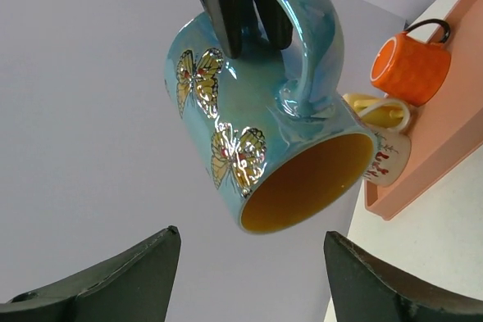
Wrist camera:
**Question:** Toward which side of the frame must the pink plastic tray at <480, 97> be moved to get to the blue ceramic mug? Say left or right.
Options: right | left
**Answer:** left

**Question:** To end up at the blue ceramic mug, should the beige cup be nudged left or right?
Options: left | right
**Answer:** left

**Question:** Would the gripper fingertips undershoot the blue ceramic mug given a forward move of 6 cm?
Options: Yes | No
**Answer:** No

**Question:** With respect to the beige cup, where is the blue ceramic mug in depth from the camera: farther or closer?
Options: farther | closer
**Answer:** closer

